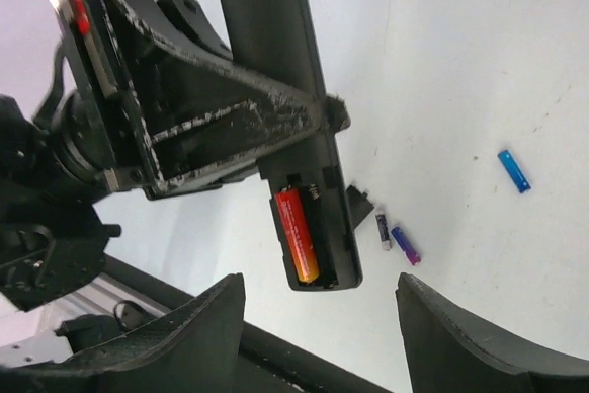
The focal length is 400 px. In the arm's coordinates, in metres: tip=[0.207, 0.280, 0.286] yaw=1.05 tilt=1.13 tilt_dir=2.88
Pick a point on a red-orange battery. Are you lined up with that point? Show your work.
Red-orange battery: pixel (288, 200)
Going straight down, the gripper lands at: (357, 286)
Gap right in the image ≈ -0.023 m
Gap up in the image ≈ 0.039 m
Image right, in the arm's axes = (cos(yaw), sin(yaw)) = (cos(1.05), sin(1.05)) = (0.498, 0.867)
Image up, in the arm's axes = (-sin(yaw), cos(yaw)) = (-0.867, 0.498)
Move = gap right × image right + gap up × image up = -0.023 × (0.498, 0.867) + 0.039 × (-0.867, 0.498) = (-0.045, -0.001) m
Target = tip + move = (0.207, 0.280) + (-0.045, -0.001) = (0.162, 0.279) m
Distance to move = √((-0.045)² + (-0.001)²) = 0.045 m
Lined up (within 0.02 m)? 0.045 ≥ 0.02, so no
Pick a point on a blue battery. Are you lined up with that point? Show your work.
Blue battery: pixel (506, 158)
Going straight down, the gripper lands at: (357, 286)
Gap right in the image ≈ 0.052 m
Gap up in the image ≈ 0.127 m
Image right, in the arm's axes = (cos(yaw), sin(yaw)) = (cos(1.05), sin(1.05)) = (0.498, 0.867)
Image up, in the arm's axes = (-sin(yaw), cos(yaw)) = (-0.867, 0.498)
Move = gap right × image right + gap up × image up = 0.052 × (0.498, 0.867) + 0.127 × (-0.867, 0.498) = (-0.084, 0.108) m
Target = tip + move = (0.207, 0.280) + (-0.084, 0.108) = (0.123, 0.388) m
Distance to move = √((-0.084)² + 0.108²) = 0.137 m
Lined up (within 0.02 m)? 0.137 ≥ 0.02, so no
